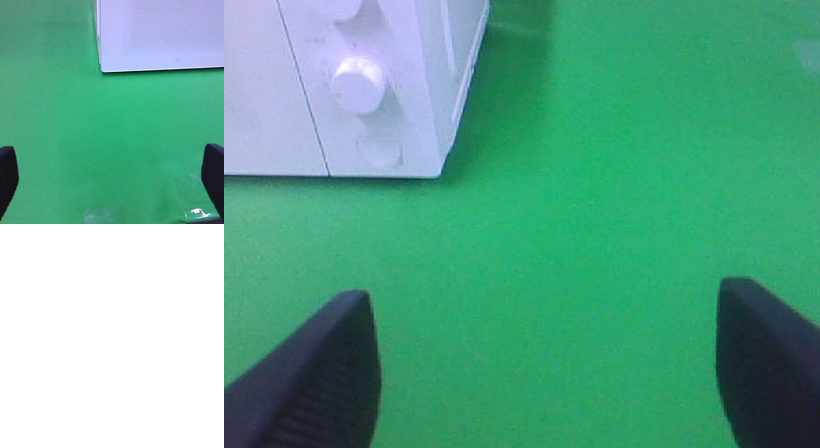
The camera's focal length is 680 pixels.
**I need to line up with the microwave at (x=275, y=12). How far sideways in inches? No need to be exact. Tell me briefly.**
From here, 7in to the left.

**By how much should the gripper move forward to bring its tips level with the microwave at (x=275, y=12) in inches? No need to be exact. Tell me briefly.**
That'd be 15in.

